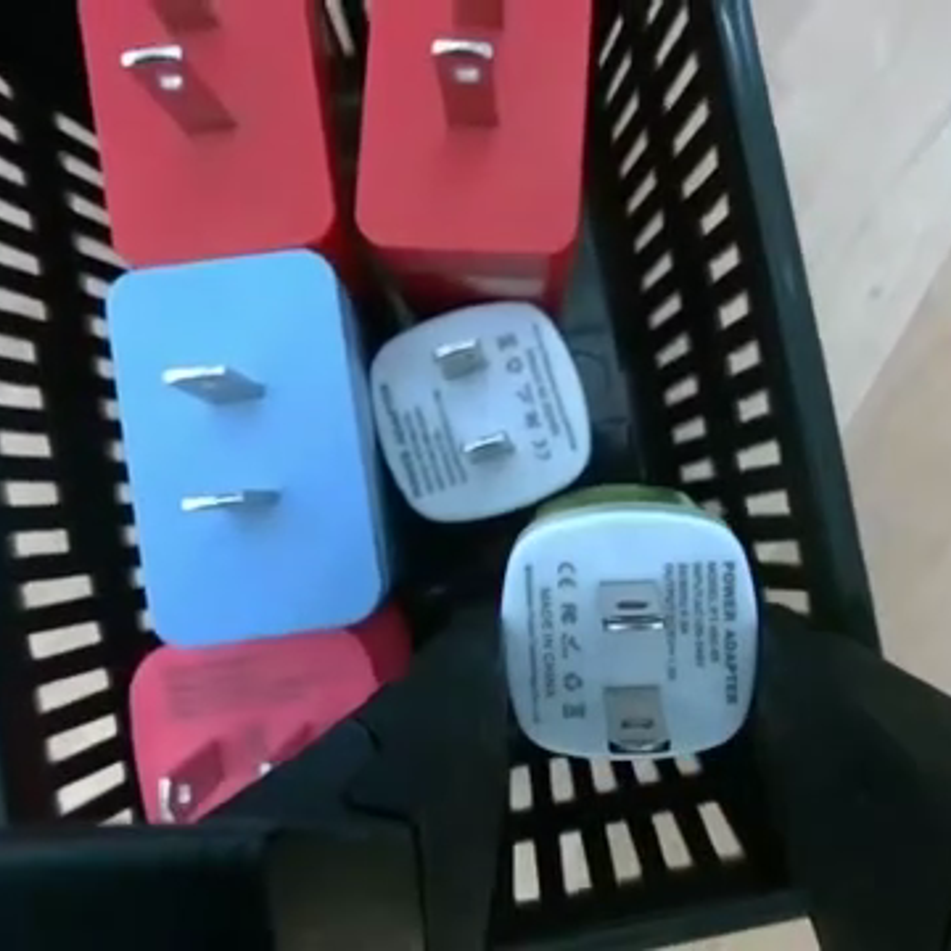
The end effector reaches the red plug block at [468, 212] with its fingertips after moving 0.8 inches to the left, 2.0 inches up and 0.5 inches forward.
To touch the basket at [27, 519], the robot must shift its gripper 3.3 inches to the left, 0.4 inches up and 0.6 inches forward.
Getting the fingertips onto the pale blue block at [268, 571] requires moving 1.7 inches to the left, 0.5 inches up and 0.2 inches back.
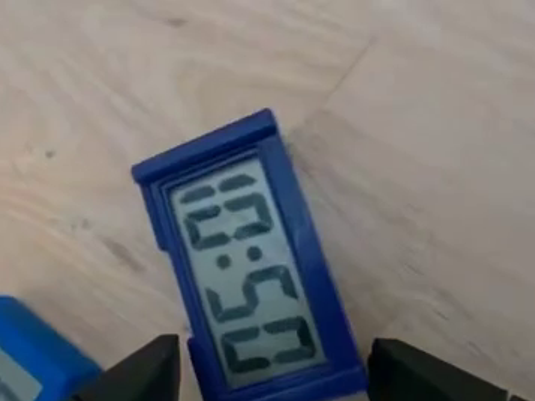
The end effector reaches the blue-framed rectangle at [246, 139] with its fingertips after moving 0.3 inches to the left, 1.8 inches up and 0.2 inches forward.
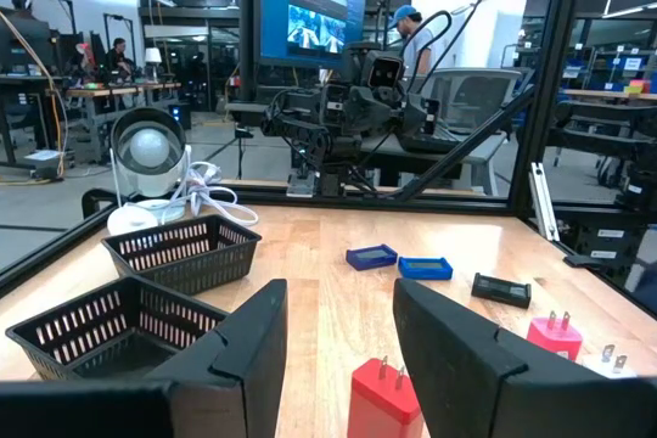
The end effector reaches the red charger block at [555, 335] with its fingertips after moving 8.1 inches to the right, 5.9 inches down and 7.3 inches forward.
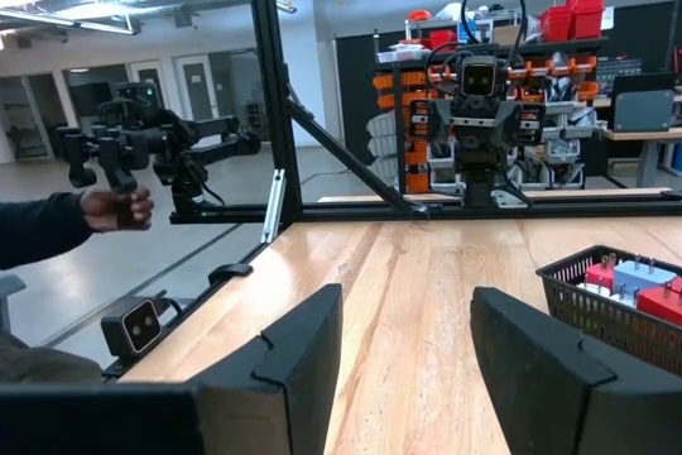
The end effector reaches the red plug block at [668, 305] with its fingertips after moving 9.6 inches to the right, 4.8 inches down and 7.8 inches forward.
